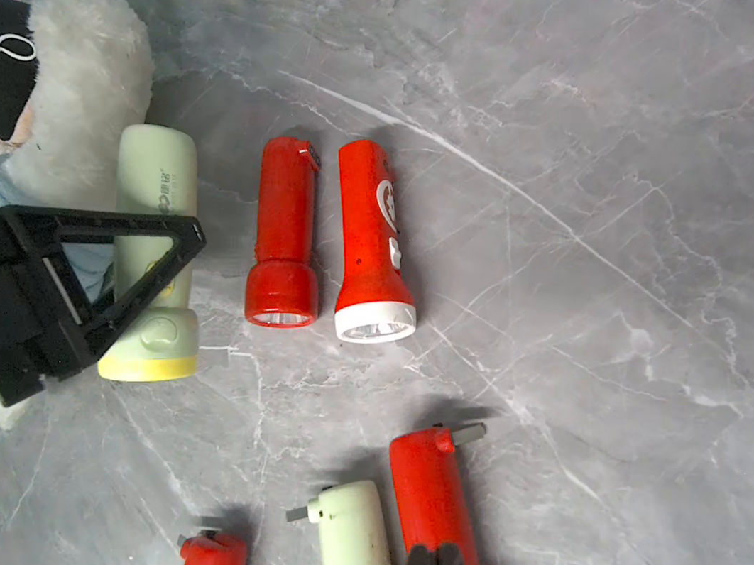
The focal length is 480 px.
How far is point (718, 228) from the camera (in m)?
0.25
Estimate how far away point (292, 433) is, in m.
0.32
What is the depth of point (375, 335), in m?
0.29
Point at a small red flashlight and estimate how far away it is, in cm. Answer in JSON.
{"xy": [373, 314], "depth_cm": 26.3}
